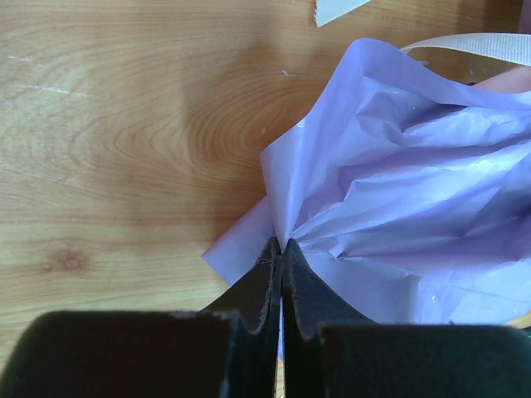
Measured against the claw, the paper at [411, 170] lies right.
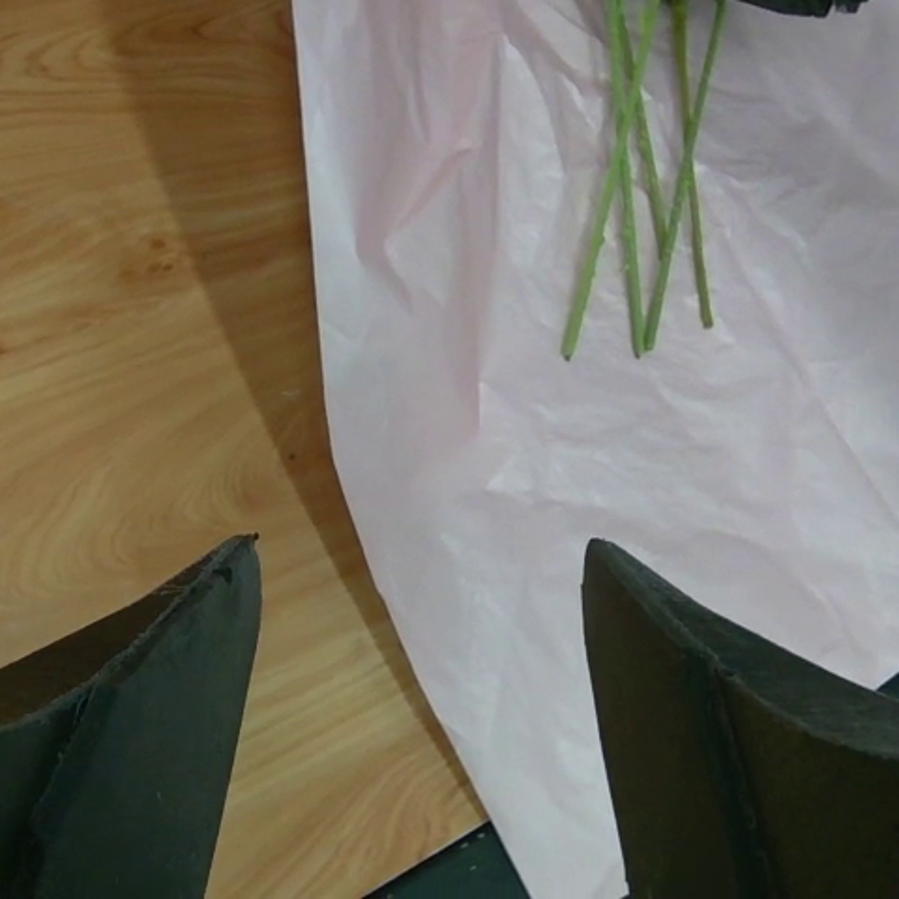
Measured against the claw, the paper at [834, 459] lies right.
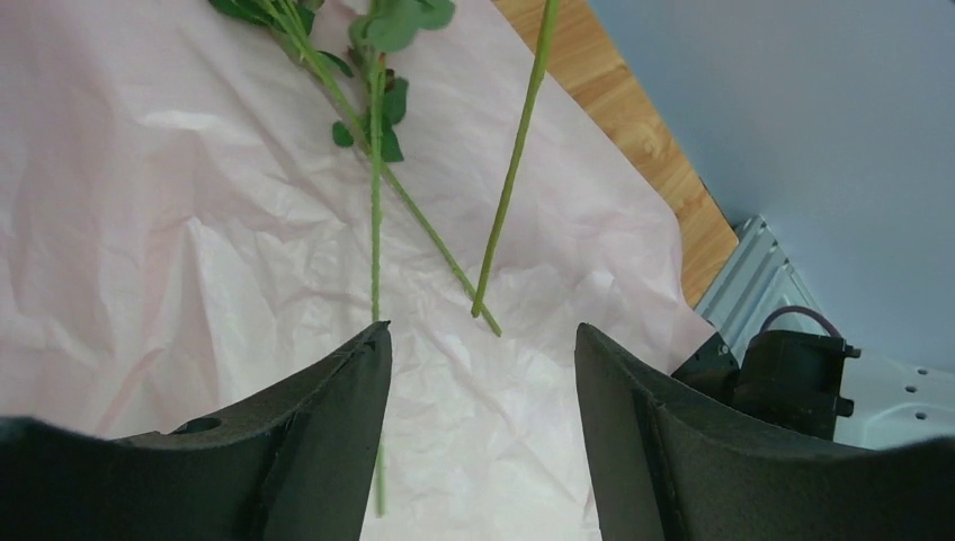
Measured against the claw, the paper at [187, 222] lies left.
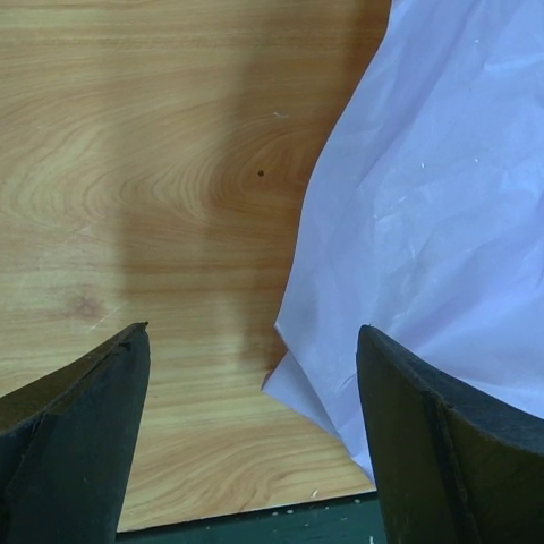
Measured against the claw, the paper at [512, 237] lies right.
